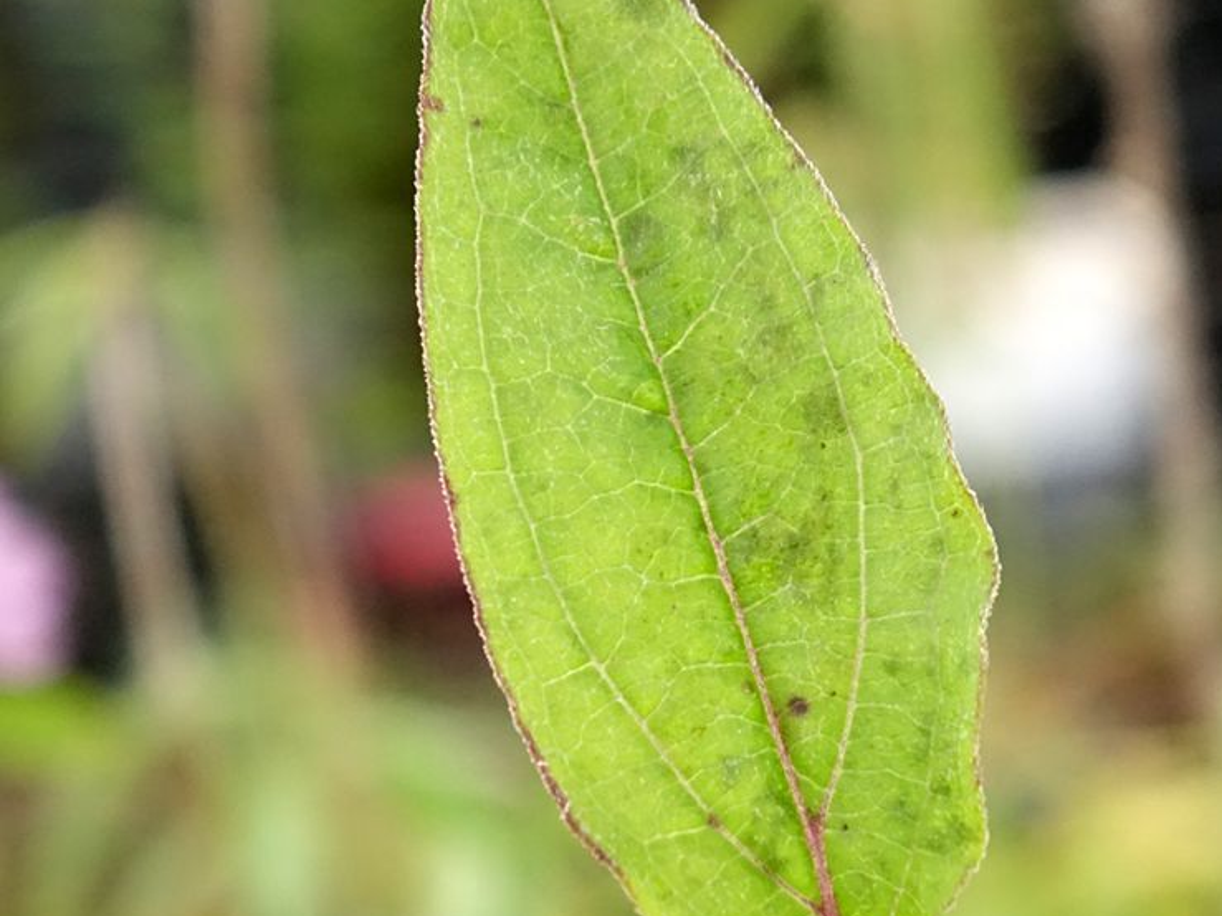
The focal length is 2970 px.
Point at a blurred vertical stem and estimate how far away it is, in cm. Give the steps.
Position in the image: (138, 467)
Endpoints: (108, 209), (167, 705)
Size in pixels = sqrt((167 - 108)**2 + (705 - 209)**2) = 499 px
True size ~ 14.2 cm
Distance = focal length * true size / size in pixels = 2970 * 14.2 / 499 = 84.5 cm
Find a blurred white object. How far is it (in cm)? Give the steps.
Position in the image: (1044, 334)
Endpoints: (1034, 483), (1050, 179)
Size in pixels = sqrt((1050 - 1034)**2 + (483 - 179)**2) = 304 px
True size ~ 12.6 cm
Distance = focal length * true size / size in pixels = 2970 * 12.6 / 304 = 123.1 cm
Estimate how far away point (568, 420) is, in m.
0.500
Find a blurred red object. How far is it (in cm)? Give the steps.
Position in the image: (404, 536)
Endpoints: (391, 472), (415, 597)
Size in pixels = sqrt((415 - 391)**2 + (597 - 472)**2) = 127 px
True size ~ 5.1 cm
Distance = focal length * true size / size in pixels = 2970 * 5.1 / 127 = 119.3 cm
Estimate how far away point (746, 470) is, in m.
0.502
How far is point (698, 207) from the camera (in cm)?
49.9
